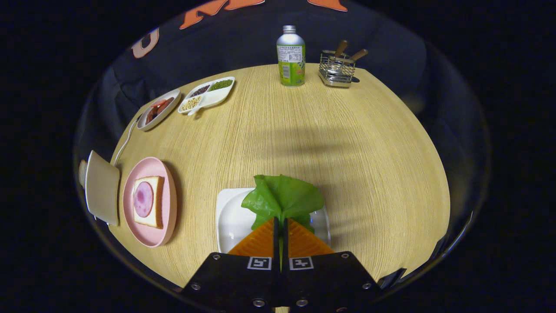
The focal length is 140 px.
Which object lies further away from the lens, the drink bottle at (291, 56) or the spot at (332, 190)?
Answer: drink bottle at (291, 56)
Between the spot at (187, 177) and the white tray at (230, 217), what's the distance? Use m. Digits only.
Answer: 0.118
What is the distance between the leafy greens at (282, 197) and the drink bottle at (291, 56), measured point to point? Use m. Digits only.
Answer: 0.303
What's the z-distance of the leafy greens at (282, 197) from the camera? Use m. Digits only.
Answer: 0.146
Find the difference in distance from the camera, the spot at (187, 177) versus the white tray at (230, 217). Use m. Digits only.
Answer: 0.039
Estimate depth: the spot at (328, 231). Use m. Digits only.
Answer: 0.154
